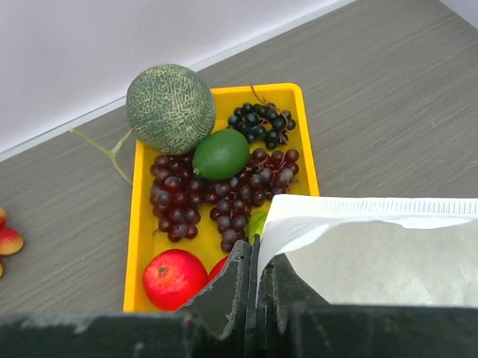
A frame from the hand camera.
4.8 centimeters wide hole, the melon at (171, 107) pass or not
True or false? False
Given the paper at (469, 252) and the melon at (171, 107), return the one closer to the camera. The paper.
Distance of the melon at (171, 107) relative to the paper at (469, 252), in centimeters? Straight line: 39.8 centimeters.
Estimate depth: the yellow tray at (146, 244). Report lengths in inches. The depth is 19.1 inches.
